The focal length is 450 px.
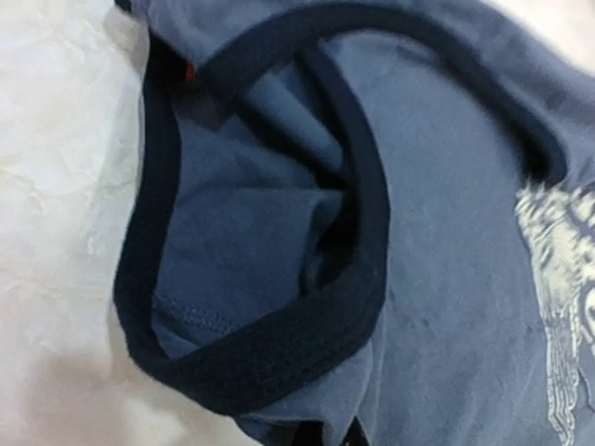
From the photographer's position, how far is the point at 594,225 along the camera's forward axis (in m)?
0.22

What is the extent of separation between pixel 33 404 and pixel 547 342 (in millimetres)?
231

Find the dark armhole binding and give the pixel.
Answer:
[265,354]

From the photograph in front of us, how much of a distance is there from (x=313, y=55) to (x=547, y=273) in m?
0.16

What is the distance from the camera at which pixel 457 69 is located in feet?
0.73

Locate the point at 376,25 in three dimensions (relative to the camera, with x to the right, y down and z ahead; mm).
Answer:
(37, -94, 199)

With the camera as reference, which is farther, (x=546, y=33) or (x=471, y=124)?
(x=546, y=33)

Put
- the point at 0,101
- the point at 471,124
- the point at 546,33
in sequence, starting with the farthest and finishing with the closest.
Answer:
1. the point at 546,33
2. the point at 471,124
3. the point at 0,101

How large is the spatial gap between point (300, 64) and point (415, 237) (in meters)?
0.09

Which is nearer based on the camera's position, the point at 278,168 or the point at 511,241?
the point at 278,168

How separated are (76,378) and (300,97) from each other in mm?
145

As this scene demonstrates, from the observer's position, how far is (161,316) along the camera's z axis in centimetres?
15.2

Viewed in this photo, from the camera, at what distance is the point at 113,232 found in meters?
0.17

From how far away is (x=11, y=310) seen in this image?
15.6 cm

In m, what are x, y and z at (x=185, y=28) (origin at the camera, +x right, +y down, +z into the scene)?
(-0.043, -0.073, 0.158)

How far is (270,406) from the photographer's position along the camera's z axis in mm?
97

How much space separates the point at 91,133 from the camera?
0.18 meters

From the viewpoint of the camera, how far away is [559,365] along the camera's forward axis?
19.1 centimetres
